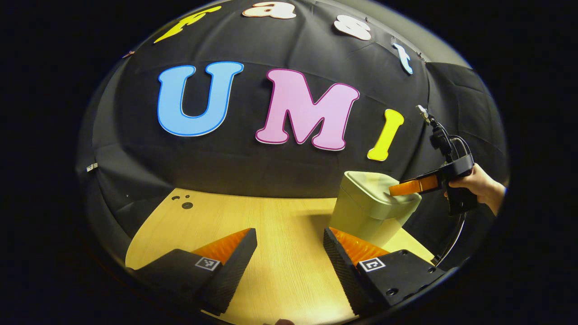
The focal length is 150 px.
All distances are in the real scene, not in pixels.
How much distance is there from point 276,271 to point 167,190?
2.146 ft

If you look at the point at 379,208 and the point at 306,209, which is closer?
the point at 379,208

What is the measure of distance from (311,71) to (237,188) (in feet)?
1.989

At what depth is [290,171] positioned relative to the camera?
59.7cm

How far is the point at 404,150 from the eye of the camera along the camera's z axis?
657 millimetres

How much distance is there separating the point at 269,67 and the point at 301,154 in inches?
15.31

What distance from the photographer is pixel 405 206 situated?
253 mm

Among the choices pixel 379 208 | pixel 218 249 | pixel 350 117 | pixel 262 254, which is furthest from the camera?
pixel 350 117

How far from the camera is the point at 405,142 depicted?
62.8 centimetres

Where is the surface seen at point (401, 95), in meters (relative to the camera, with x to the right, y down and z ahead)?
(0.588, -0.410, 0.493)

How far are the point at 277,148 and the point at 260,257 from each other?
42.9 centimetres

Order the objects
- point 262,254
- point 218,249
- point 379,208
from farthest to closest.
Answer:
point 262,254 > point 379,208 > point 218,249

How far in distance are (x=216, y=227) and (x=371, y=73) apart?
3.093 ft

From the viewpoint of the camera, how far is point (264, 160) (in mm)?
549

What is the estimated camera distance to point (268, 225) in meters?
0.503

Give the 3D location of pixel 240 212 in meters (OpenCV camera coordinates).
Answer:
(-0.198, 0.221, 0.538)

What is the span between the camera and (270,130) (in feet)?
1.594

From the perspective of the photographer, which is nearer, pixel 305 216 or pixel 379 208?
pixel 379 208

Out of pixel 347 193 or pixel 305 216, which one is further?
pixel 305 216

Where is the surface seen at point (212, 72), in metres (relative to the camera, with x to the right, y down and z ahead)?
(-0.253, -0.351, 0.335)

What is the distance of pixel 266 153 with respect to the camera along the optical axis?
53.4 cm

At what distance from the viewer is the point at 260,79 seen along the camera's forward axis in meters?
0.392

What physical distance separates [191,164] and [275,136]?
0.373 m
